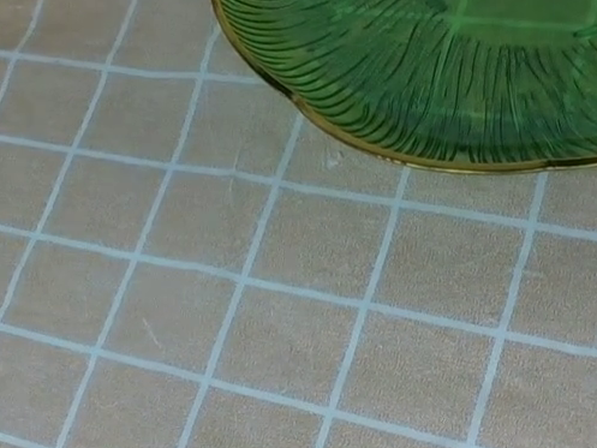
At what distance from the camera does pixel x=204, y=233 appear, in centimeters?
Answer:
Approximately 38.8 centimeters.
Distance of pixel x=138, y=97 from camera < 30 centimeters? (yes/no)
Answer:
No.
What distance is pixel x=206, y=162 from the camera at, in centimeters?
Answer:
Approximately 39.8 centimeters.
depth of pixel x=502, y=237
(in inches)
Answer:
Approximately 13.6 inches.
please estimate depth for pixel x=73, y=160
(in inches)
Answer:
Approximately 16.6 inches.
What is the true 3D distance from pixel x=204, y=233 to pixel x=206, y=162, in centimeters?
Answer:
Approximately 2.8 centimeters.
